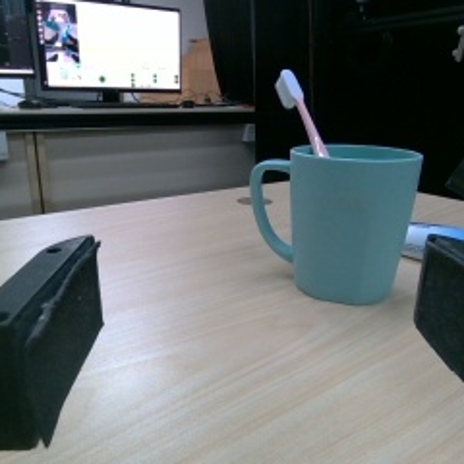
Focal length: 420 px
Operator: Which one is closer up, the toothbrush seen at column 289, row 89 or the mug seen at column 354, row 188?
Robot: The mug.
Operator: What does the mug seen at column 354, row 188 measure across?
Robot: Somewhere near 4.4 inches.
